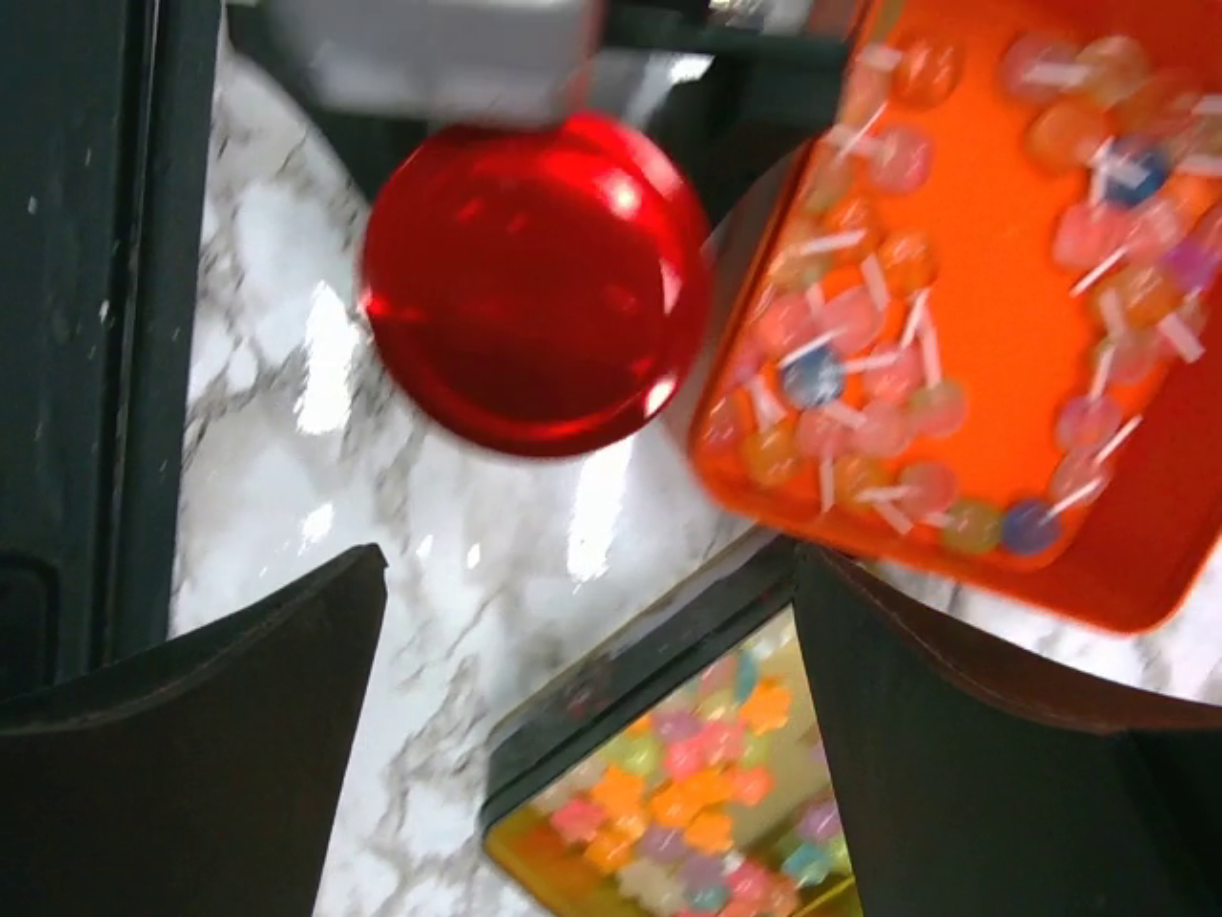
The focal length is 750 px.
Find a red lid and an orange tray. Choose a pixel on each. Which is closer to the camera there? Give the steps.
Red lid: at (537, 268), depth ≈ 12.9 cm
Orange tray: at (1016, 339), depth ≈ 27.8 cm
Comparison: 12.9 < 27.8
Closer to the camera: red lid
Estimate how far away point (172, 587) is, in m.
0.28
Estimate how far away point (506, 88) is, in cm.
9.9
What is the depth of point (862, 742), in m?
0.11
